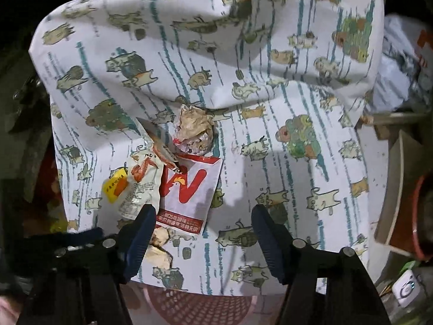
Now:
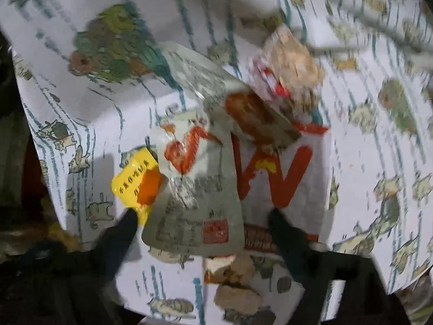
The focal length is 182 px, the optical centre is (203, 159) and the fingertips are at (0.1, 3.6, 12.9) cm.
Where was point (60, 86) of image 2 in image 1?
[80, 129]
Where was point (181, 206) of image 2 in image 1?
[133, 197]
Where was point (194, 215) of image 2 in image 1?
[138, 201]
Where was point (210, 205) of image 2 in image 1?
[146, 197]
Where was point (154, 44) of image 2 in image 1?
[126, 114]
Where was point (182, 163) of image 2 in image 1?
[138, 176]
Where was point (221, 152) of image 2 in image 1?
[156, 171]
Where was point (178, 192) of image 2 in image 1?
[134, 190]
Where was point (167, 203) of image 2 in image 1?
[127, 195]
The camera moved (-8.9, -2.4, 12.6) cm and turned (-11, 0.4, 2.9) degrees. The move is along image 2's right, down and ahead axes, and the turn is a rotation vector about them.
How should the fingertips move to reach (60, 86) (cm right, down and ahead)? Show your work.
Same point in image 1: (80, 129)
Lens distortion: too large to triangulate
Estimated depth ~ 11.1 cm
Right of the camera ~ -12.3 cm
Down from the camera ~ -6.3 cm
From the fingertips = (right, down, depth) - fingertips = (-12.3, -6.3, 11.1) - (0.1, 3.6, 12.9) = (-12.4, -9.9, -1.8) cm
Is that point where the fingertips would close? no
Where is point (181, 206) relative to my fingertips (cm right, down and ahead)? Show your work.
Same point in image 1: (133, 197)
Lens distortion: too large to triangulate
Estimated depth ~ 13.7 cm
Right of the camera = (x - centre x) * depth / focal length = (181 - 203) * 13.7 / 182 = -1.7 cm
Down from the camera = (y - centre y) * depth / focal length = (206 - 159) * 13.7 / 182 = 3.5 cm
From the fingertips = (right, down, depth) - fingertips = (-1.7, 3.5, 13.7) - (0.1, 3.6, 12.9) = (-1.8, -0.1, 0.8) cm
Is that point where the fingertips would close? maybe
